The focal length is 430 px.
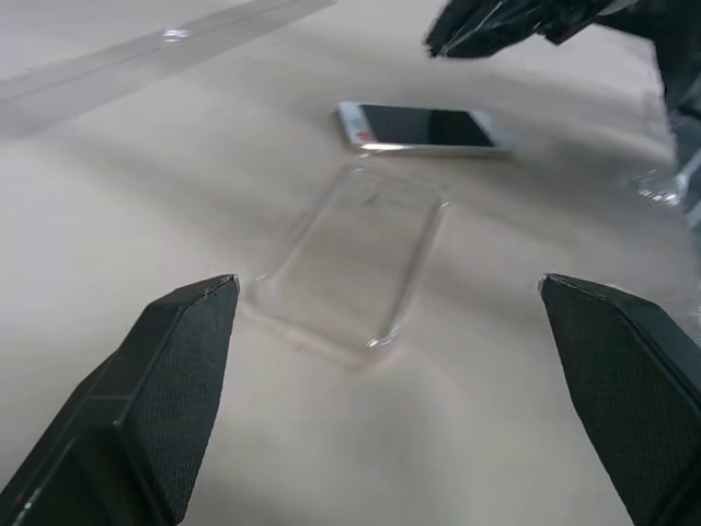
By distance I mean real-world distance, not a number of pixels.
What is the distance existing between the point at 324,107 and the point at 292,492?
0.246m

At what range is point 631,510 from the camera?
0.223ft

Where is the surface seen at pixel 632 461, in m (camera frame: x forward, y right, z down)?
(0.068, 0.045, 0.031)

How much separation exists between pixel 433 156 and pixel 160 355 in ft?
0.791

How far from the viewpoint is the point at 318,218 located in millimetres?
214

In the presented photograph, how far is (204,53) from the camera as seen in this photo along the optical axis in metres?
0.321

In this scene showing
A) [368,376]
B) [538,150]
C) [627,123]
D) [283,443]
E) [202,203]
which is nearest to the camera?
[283,443]

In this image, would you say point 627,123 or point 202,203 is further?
point 627,123

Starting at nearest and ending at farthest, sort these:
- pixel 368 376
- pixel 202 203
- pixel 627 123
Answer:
pixel 368 376, pixel 202 203, pixel 627 123

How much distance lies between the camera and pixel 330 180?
9.39 inches

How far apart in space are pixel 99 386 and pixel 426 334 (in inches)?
5.27

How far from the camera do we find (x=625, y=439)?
6.9cm

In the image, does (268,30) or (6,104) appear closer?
(6,104)

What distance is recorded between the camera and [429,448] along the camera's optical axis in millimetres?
140

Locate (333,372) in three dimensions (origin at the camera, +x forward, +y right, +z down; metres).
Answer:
(0.155, -0.006, 0.038)

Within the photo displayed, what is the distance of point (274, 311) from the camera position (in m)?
0.169

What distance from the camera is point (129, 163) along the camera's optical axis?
214 millimetres

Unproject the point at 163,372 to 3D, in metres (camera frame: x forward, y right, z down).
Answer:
(0.063, -0.027, 0.016)

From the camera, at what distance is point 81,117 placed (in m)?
0.234

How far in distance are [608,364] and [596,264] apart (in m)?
0.173

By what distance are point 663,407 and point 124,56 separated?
0.349 metres

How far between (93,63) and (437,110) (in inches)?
9.22

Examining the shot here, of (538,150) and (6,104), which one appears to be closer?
(6,104)
